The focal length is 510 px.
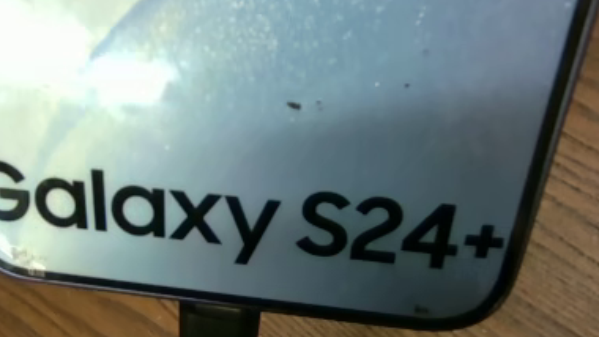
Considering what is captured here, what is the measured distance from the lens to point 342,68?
2.53 inches

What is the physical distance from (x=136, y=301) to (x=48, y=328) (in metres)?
0.053

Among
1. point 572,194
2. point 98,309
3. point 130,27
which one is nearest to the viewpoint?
point 130,27

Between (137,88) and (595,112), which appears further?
(595,112)

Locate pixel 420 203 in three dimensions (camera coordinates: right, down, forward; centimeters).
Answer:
(1.5, 0.5, 6.9)

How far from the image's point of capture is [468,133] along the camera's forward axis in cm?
6.6

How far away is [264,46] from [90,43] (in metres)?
0.022

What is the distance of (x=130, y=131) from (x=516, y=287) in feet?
0.527

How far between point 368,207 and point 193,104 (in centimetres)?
2.6

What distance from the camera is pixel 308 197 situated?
0.069m

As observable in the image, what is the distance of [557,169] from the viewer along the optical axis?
19.1 cm

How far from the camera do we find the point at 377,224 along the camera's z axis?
0.070m

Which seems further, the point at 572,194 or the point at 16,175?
the point at 572,194

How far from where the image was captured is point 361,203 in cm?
6.9

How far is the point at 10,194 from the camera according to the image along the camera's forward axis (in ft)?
0.220

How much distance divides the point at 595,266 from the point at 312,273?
0.479 feet

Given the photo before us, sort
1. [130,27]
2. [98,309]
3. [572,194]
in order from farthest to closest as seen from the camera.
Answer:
[98,309] > [572,194] > [130,27]

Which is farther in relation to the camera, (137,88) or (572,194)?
(572,194)

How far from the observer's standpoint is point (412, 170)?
2.67 inches

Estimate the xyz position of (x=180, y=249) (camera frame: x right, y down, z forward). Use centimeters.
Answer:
(-1.7, 1.1, 7.1)

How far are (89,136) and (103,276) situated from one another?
2.1 centimetres

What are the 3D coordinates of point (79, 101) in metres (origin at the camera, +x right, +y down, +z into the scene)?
(-0.029, -0.009, 0.064)

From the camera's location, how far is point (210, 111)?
0.065 metres
